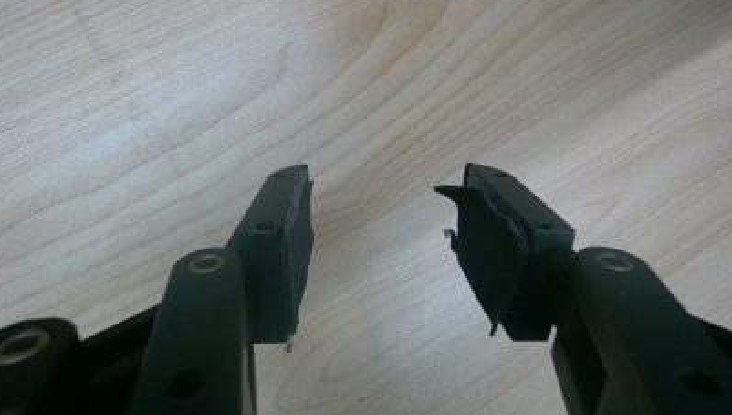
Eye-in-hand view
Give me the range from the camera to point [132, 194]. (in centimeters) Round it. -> It's roughly 16 centimeters from the lens.
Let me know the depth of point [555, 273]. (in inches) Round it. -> The depth is 3 inches.
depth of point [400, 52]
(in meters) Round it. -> 0.18 meters from the camera.
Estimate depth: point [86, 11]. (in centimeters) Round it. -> 16 centimeters.
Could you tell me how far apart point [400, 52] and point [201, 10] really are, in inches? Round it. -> 3 inches
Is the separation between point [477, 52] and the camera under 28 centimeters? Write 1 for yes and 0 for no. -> 1
